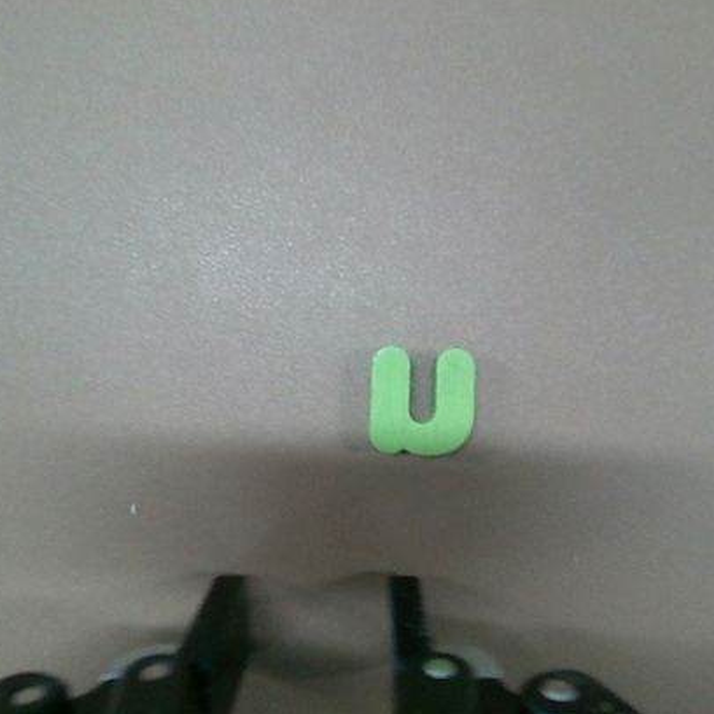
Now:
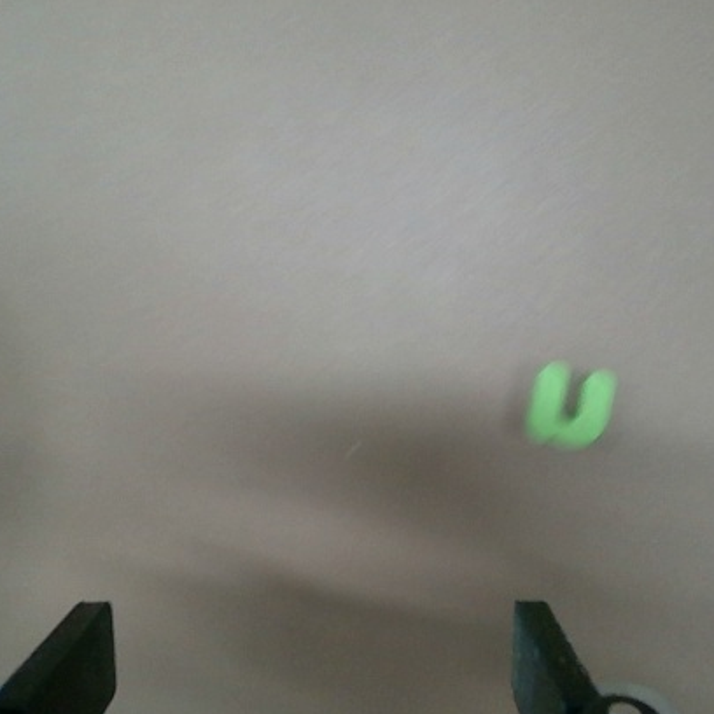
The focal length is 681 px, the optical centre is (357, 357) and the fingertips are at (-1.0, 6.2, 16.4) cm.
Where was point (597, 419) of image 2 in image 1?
[460, 413]
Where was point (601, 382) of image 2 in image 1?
[454, 364]
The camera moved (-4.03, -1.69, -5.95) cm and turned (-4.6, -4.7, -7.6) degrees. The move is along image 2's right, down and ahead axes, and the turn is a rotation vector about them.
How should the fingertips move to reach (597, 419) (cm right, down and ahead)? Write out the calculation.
Same point in image 1: (460, 413)
Lens distortion: small
Without the rotation = (460, 413) rotated by (4.6, 4.7, 7.6) degrees = (512, 376)
Shift in x = 512 - 597 = -85 px
Pixels from centre = 512 - 357 = 155 px
Depth = (focal length * move right - pixels from centre * move ahead) / shift = (681 * (-4.03) - 155 * (-5.95)) / (-85) = (-2744.43 - (-922.25)) / (-85) = -1822.18 / (-85) = 21.4 cm
Right of the camera = (x - centre x) * depth / focal length = (597 - 357) * 21.4 / 681 = 7.5 cm
Down from the camera = (y - centre y) * depth / focal length = (419 - 357) * 21.4 / 681 = 1.9 cm
From the fingertips = (right, down, depth) - fingertips = (7.5, 1.9, 21.4) - (-1.0, 6.2, 16.4) = (8.5, -4.3, 5.0) cm
Between the fingers? no
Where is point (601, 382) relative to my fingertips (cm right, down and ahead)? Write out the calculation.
Same point in image 1: (454, 364)
Lens distortion: small
Without the rotation = (454, 364) rotated by (4.6, 4.7, 7.6) degrees = (514, 326)
Shift in x = 514 - 601 = -87 px
Pixels from centre = 514 - 357 = 157 px
Depth = (focal length * move right - pixels from centre * move ahead) / shift = (681 * (-4.03) - 157 * (-5.95)) / (-87) = (-2744.43 - (-934.15)) / (-87) = -1810.28 / (-87) = 20.8 cm
Right of the camera = (x - centre x) * depth / focal length = (601 - 357) * 20.8 / 681 = 7.5 cm
Down from the camera = (y - centre y) * depth / focal length = (382 - 357) * 20.8 / 681 = 0.8 cm
From the fingertips = (right, down, depth) - fingertips = (7.5, 0.8, 20.8) - (-1.0, 6.2, 16.4) = (8.5, -5.4, 4.4) cm
Between the fingers? no
